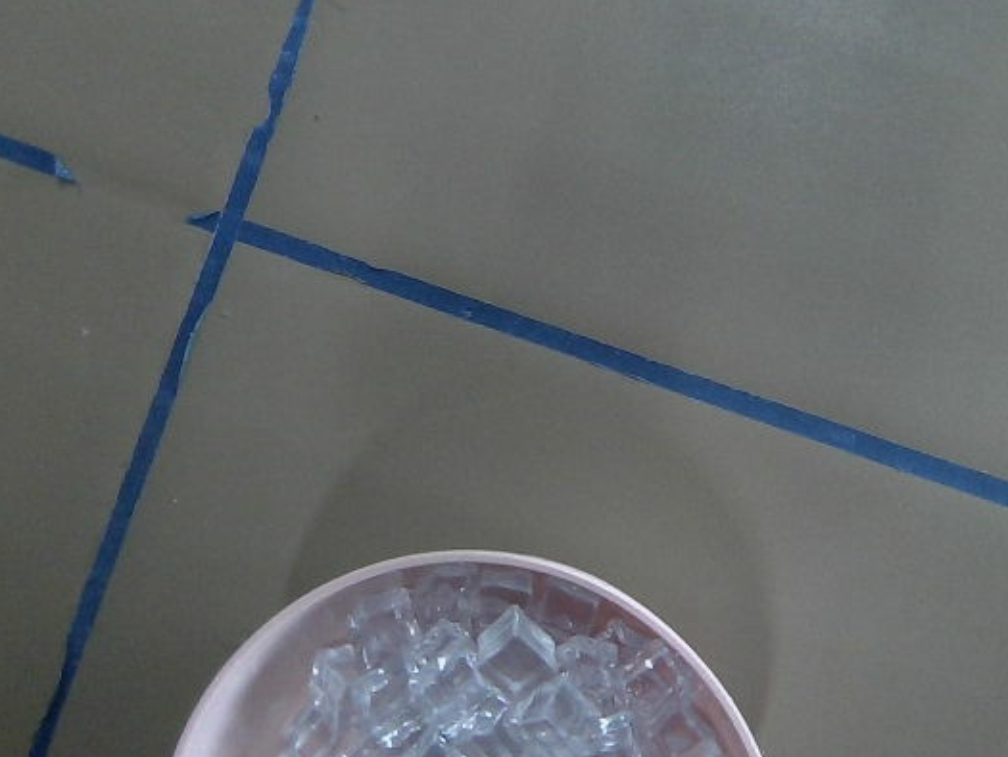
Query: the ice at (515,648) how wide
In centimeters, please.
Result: roughly 2.7 cm
